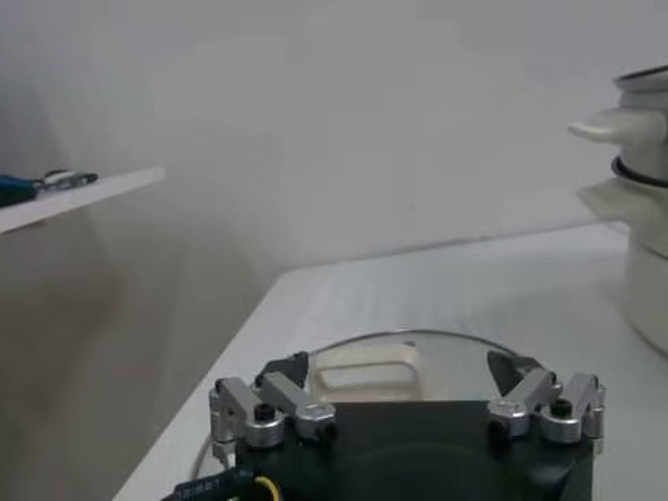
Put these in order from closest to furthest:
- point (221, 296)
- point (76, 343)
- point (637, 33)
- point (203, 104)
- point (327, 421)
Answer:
point (327, 421)
point (637, 33)
point (203, 104)
point (221, 296)
point (76, 343)

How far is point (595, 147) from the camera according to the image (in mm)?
621

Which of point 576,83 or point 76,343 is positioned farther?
point 76,343

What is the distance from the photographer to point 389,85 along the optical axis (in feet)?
2.13

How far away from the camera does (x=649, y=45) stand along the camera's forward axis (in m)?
0.57

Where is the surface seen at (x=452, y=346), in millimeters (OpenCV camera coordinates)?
(116, 93, 425)

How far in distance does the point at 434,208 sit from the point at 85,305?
26.08 inches

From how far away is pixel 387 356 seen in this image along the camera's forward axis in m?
0.32

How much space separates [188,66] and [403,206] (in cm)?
38.8

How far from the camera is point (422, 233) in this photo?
709 mm

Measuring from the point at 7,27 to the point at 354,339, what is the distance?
719mm

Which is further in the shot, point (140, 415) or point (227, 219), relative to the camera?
point (140, 415)

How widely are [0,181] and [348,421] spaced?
0.45 metres

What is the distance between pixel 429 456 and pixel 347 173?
0.59 m

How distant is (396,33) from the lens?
2.048 ft

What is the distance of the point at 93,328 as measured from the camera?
2.890 ft

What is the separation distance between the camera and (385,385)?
33.5 cm

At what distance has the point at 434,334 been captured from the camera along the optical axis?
0.45 meters

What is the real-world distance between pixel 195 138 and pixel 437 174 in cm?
38.5

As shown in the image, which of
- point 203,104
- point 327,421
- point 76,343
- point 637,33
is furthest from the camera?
point 76,343

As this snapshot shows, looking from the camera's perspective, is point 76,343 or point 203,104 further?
point 76,343

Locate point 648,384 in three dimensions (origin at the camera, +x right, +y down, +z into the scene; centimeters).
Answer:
(23.9, 10.2, 31.6)

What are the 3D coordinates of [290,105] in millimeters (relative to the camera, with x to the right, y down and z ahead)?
(-64, -218, 685)
